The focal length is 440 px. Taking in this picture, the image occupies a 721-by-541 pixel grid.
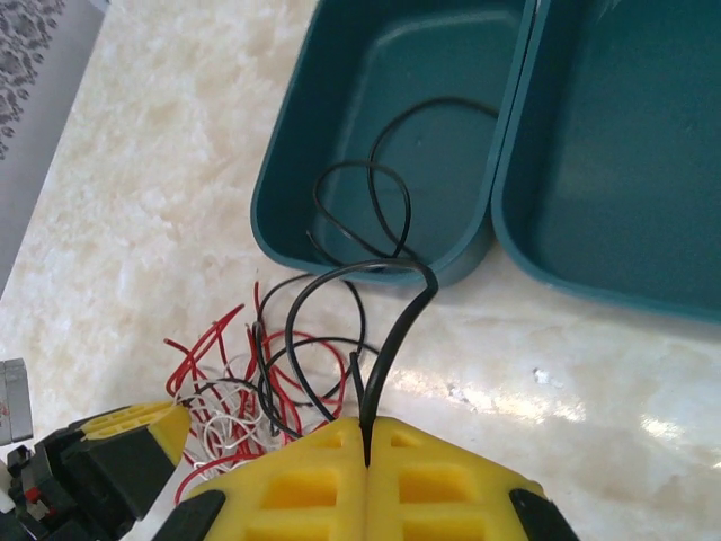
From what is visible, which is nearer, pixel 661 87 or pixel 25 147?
pixel 661 87

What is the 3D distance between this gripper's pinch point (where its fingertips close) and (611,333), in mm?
204

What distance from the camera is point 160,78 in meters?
0.537

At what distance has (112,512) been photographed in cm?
26.5

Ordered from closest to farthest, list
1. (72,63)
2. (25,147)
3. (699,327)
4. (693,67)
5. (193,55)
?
(699,327)
(693,67)
(193,55)
(25,147)
(72,63)

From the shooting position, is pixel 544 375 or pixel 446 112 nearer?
pixel 544 375

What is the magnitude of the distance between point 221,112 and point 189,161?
0.061 metres

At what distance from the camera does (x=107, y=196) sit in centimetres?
52.1

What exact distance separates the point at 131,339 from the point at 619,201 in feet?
1.402

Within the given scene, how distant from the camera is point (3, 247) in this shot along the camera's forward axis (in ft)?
2.017

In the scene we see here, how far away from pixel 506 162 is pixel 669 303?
9.8 centimetres

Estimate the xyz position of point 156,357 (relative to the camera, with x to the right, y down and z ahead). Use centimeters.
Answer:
(-18.9, 7.6, 40.8)

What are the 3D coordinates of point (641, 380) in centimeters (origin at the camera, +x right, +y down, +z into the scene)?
(14.8, 5.5, 23.1)

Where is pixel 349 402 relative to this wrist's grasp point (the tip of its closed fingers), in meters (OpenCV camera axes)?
(-0.008, 0.052, 0.212)

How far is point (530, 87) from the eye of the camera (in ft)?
0.767

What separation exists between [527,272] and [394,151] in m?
0.169

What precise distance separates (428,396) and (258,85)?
0.346 metres

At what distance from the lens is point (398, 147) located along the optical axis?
1.114ft

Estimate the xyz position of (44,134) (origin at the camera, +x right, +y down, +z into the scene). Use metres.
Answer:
(-0.467, -0.208, 0.647)

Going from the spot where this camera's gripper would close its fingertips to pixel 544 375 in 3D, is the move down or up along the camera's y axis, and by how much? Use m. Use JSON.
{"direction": "down", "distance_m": 0.022}

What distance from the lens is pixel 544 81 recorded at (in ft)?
0.816

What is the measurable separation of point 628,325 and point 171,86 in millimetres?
527

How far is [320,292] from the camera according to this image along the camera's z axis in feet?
1.118

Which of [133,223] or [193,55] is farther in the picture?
[193,55]

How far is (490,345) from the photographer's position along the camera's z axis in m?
0.272

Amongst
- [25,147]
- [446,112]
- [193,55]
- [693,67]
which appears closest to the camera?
[693,67]

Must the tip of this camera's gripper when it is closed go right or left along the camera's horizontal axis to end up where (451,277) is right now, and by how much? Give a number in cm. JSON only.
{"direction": "right", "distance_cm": 5.2}
